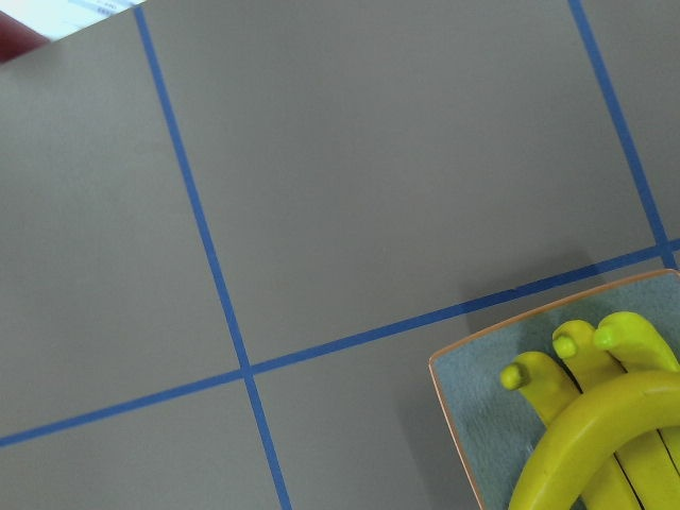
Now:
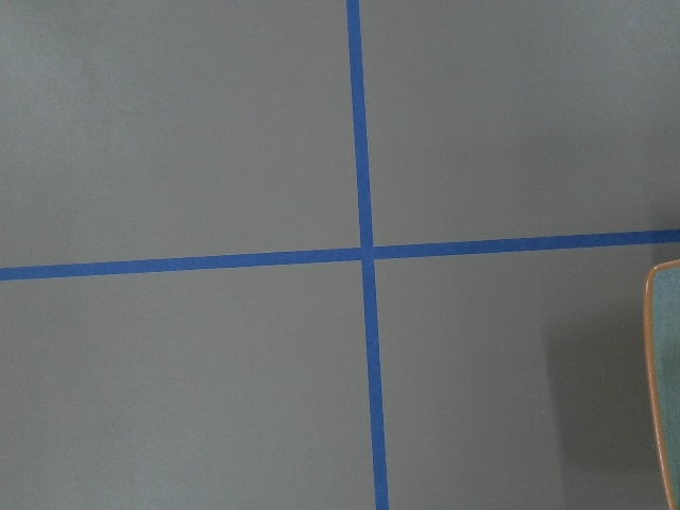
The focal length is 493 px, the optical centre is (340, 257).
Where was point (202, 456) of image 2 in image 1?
out of view
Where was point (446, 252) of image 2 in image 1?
[306, 357]
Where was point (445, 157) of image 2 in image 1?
[287, 283]
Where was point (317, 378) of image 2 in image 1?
[232, 477]
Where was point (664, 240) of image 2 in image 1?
[475, 308]
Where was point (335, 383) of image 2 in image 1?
[246, 477]
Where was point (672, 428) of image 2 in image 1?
[483, 476]
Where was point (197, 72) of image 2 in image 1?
[91, 263]
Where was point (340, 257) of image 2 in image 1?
[227, 379]
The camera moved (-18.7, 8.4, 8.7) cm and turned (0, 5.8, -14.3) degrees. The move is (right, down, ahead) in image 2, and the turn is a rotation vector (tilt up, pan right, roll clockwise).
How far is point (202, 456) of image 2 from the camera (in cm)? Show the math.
Same point in image 1: out of view, so can't triangulate
Depth by eye ≈ 38.5 cm
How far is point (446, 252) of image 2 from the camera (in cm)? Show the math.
Same point in image 1: (306, 357)
Lens distortion: small
Without the rotation = (306, 357) rotated by (0, -5.8, 14.3) degrees = (232, 341)
Shift in x = 232 - 446 = -214 px
Pixels from centre = 232 - 340 = -108 px
Depth = (focal length · move right - pixels from centre · move ahead) / shift = (493 · (-18.7) - (-108) · 8.7) / (-214) = (-9219.1 - (-939.6)) / (-214) = -8279.5 / (-214) = 38.7 cm
